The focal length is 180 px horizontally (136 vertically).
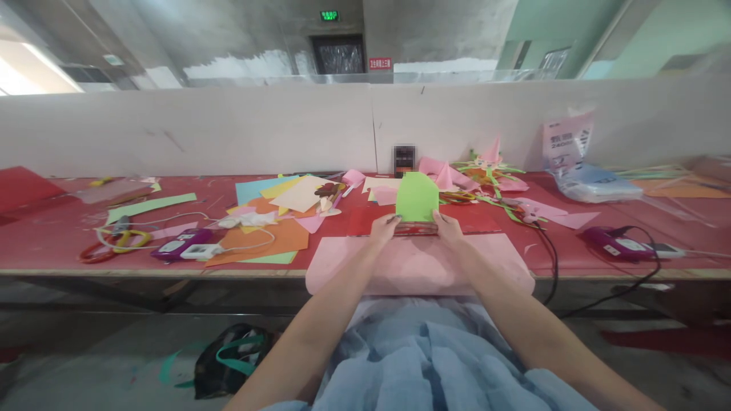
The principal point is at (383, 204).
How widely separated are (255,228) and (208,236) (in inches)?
4.18

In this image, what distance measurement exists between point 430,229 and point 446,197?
0.219 m

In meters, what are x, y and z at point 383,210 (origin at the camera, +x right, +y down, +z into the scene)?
(-0.001, 0.026, 0.558)

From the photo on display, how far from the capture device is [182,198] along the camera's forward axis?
2.166 feet

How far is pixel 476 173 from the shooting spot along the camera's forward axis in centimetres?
68.9

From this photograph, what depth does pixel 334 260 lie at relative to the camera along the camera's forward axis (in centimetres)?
39.8

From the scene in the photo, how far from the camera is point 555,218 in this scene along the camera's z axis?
0.518 m

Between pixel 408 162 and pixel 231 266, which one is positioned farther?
pixel 408 162

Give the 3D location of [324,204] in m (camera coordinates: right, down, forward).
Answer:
(-0.188, 0.001, 0.565)

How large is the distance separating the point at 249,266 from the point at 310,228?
6.35 inches

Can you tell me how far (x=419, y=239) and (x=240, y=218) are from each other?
508 millimetres

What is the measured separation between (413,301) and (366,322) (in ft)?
0.338

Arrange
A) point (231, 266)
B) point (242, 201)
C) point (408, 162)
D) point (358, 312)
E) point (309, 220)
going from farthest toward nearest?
1. point (408, 162)
2. point (242, 201)
3. point (309, 220)
4. point (231, 266)
5. point (358, 312)

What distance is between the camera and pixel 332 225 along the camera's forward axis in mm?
500

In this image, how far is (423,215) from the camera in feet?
1.432

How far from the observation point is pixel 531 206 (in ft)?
1.745

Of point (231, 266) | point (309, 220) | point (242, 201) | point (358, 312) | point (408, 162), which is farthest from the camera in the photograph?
point (408, 162)

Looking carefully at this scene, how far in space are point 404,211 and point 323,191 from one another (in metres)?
0.338

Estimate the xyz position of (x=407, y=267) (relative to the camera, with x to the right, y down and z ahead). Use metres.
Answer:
(0.049, 0.176, 0.376)

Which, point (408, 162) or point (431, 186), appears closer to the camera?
point (431, 186)

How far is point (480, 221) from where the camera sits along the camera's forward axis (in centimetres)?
50.1

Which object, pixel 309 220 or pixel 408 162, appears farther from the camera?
pixel 408 162

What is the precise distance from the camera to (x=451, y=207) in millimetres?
557
